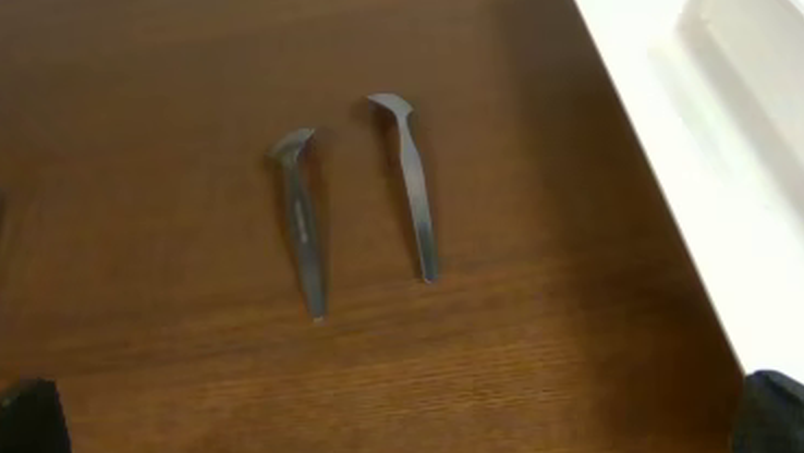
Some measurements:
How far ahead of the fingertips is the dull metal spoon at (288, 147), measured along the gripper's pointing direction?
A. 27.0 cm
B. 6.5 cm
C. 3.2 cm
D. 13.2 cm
A
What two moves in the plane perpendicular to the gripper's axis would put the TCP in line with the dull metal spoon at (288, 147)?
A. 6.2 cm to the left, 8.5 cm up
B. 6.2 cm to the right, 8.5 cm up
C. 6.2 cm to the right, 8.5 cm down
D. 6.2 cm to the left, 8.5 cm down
D
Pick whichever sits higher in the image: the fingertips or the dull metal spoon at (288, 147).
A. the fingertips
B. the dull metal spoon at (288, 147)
B
